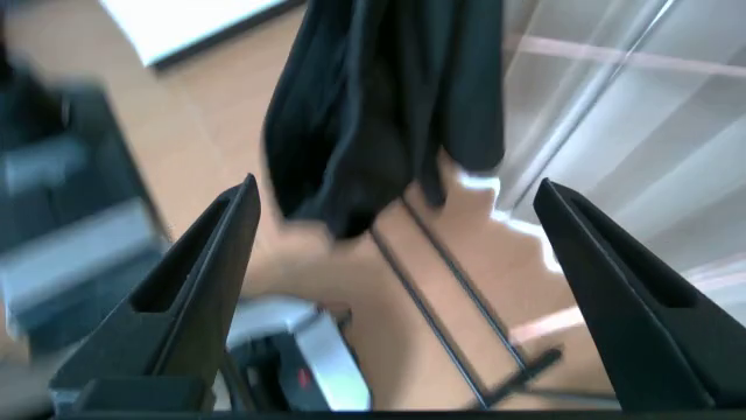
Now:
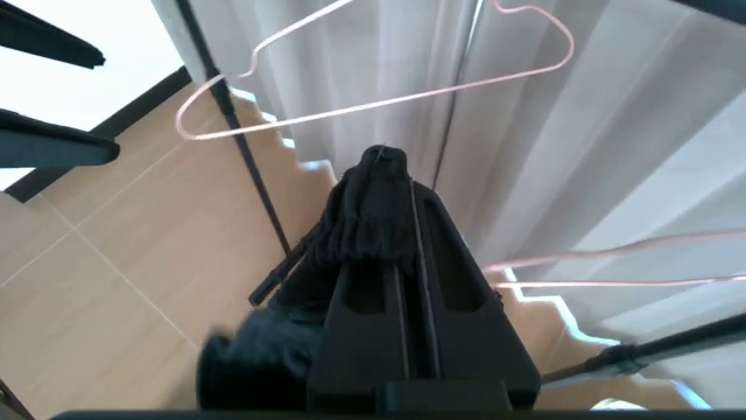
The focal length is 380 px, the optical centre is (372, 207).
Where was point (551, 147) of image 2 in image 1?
[713, 161]
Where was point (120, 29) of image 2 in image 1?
out of view
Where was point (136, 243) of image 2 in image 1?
[241, 139]
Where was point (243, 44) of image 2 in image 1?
out of view
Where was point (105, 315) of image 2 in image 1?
[202, 195]
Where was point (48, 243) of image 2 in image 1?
[171, 118]
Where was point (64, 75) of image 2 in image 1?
out of view
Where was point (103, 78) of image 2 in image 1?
out of view
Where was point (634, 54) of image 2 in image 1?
out of view
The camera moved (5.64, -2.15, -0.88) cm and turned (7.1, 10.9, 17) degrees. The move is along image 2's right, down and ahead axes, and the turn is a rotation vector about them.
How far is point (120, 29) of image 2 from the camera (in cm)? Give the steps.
Match in image 1: out of view, so can't triangulate
Depth ≈ 150.9 cm
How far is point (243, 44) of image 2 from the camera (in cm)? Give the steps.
Match in image 1: out of view, so can't triangulate
Depth ≈ 133.0 cm
